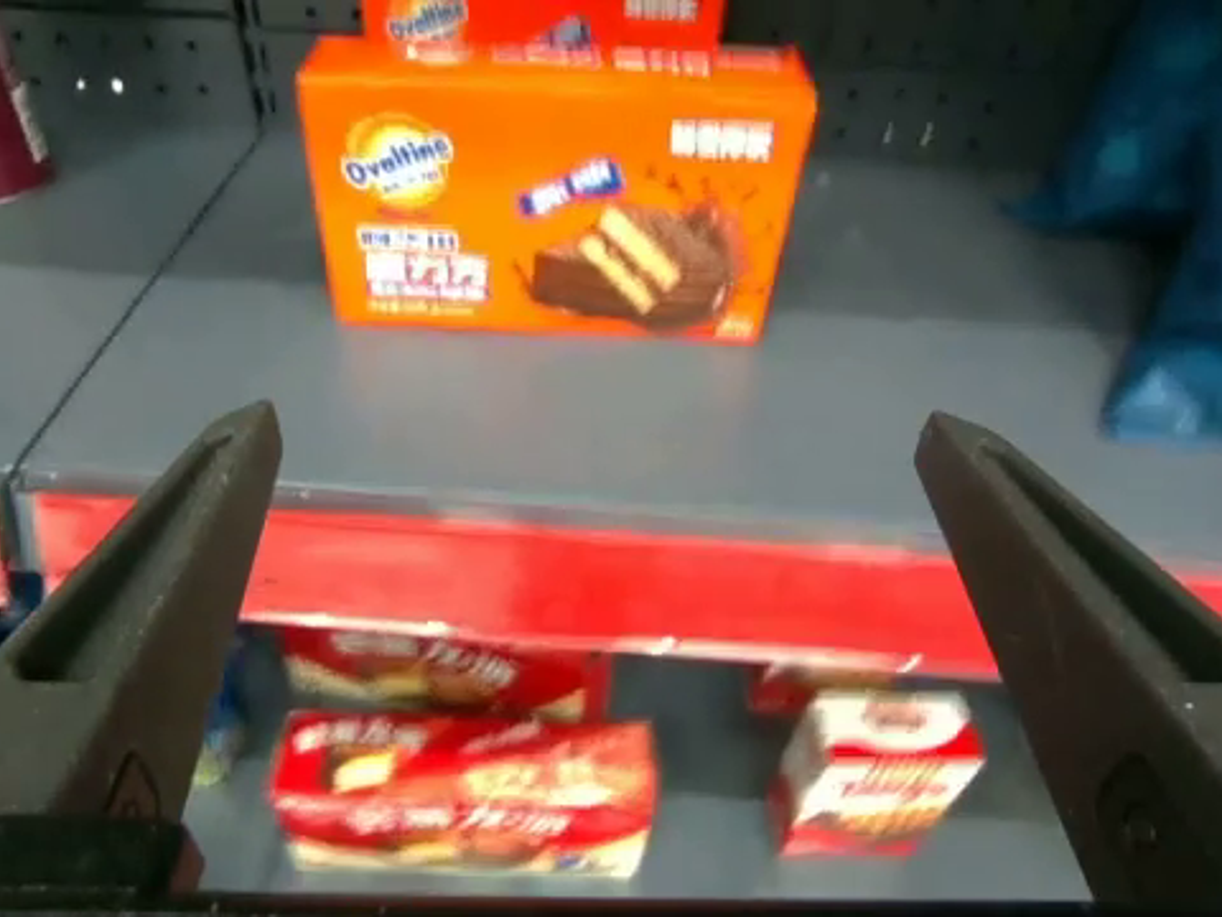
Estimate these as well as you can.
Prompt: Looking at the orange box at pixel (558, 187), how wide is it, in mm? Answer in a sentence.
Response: The breadth of the orange box at pixel (558, 187) is about 106 millimeters.

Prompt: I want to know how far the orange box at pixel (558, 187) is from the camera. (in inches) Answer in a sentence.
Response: Relative to the camera, the orange box at pixel (558, 187) sits at a depth of 12.3 inches.

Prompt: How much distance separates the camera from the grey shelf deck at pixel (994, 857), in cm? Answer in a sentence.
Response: In camera coordinates, the grey shelf deck at pixel (994, 857) has a depth of 58.2 centimeters.

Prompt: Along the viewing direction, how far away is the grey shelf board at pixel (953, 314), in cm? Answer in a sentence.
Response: In camera coordinates, the grey shelf board at pixel (953, 314) has a depth of 37.7 centimeters.

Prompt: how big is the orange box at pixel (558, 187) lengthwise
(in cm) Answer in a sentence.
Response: The span of the orange box at pixel (558, 187) along its longest direction is 17.8 centimeters.

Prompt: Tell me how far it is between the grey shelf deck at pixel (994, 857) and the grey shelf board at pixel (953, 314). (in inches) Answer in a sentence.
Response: The direct distance between the grey shelf deck at pixel (994, 857) and the grey shelf board at pixel (953, 314) works out to 16.7 inches.

